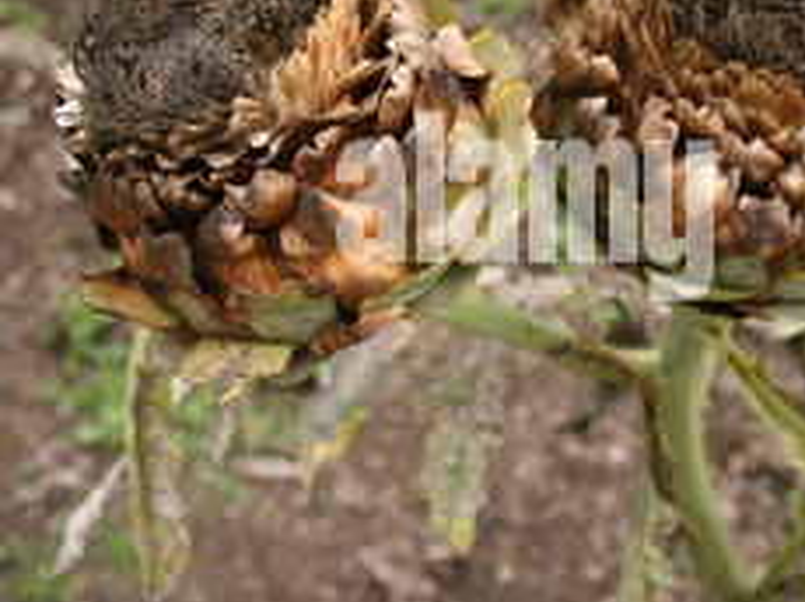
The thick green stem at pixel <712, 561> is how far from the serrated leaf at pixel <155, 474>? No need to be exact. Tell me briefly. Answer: Straight line: 173 mm.
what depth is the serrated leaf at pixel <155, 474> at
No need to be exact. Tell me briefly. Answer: Estimated at 545 mm.
